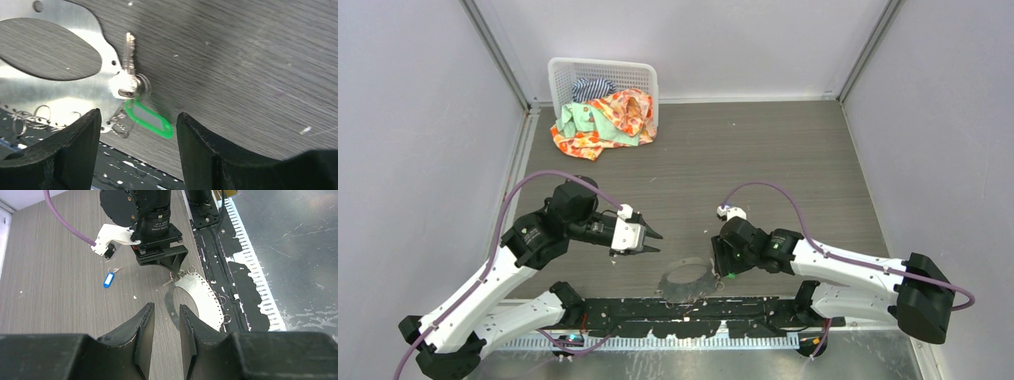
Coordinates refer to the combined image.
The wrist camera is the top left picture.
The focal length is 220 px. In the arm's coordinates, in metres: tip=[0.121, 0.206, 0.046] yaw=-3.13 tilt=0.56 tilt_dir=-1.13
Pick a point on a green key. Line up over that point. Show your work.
Green key: at (148, 120)
Where the gripper would land: (149, 96)
Error right in the picture ≈ 0.000 m
Error up in the picture ≈ -0.023 m
Picture right, in the arm's axes = (cos(yaw), sin(yaw)) = (cos(-3.13), sin(-3.13)) = (-1.000, -0.012)
Picture up, in the arm's axes = (-sin(yaw), cos(yaw)) = (0.012, -1.000)
Move = error right × picture right + error up × picture up = 0.000 × (-1.000, -0.012) + (-0.023) × (0.012, -1.000) = (0.000, 0.023) m
New position = tip + move = (0.121, 0.206) + (0.000, 0.023) = (0.121, 0.229) m
Length of the move = √(0.000² + 0.023²) = 0.023 m
Lined up to begin with (within 0.02 m)? 0.023 ≥ 0.02, so no
